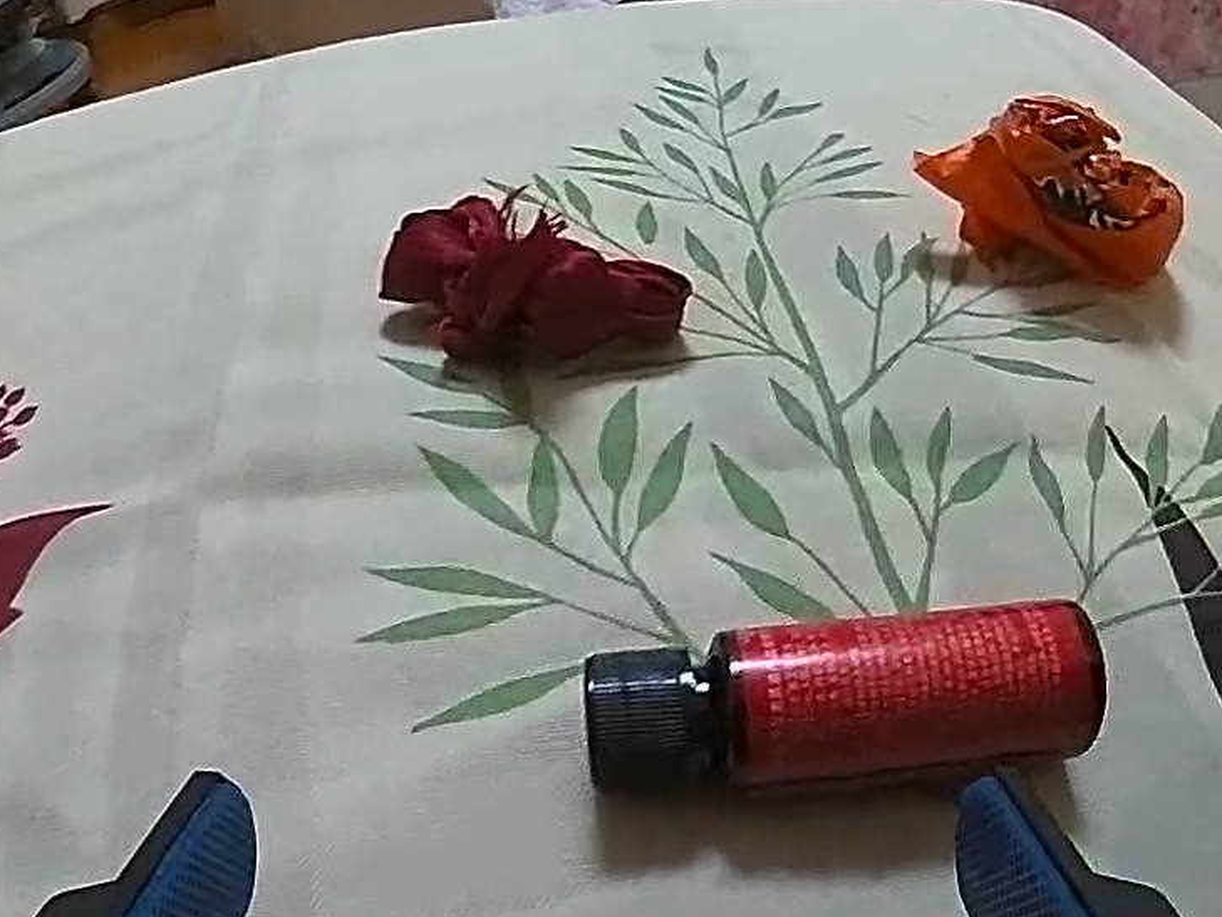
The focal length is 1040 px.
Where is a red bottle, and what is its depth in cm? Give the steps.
Pixel: (983, 686)
Endpoints: (838, 622), (853, 779)
Size in the image = sqrt((853 - 838)^2 + (779 - 622)^2) = 158 px
Physical size: about 2.1 cm
Distance from the camera = focal length * physical size / size in the image = 1040 * 2.1 / 158 = 13.8 cm
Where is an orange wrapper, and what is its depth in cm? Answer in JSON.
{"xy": [1046, 178], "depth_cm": 21.0}
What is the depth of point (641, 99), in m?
0.301
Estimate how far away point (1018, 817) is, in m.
0.101
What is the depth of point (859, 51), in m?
0.330
